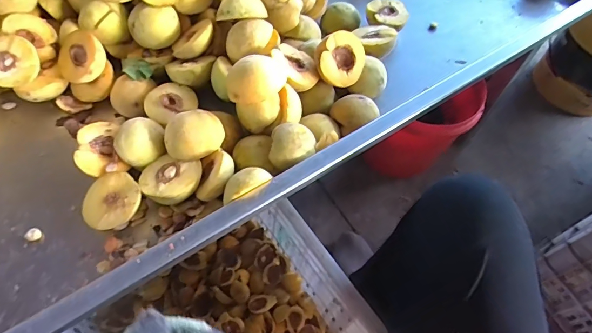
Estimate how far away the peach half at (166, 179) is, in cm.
44.2
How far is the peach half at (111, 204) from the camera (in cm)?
43.8
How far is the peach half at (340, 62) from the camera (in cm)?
51.8
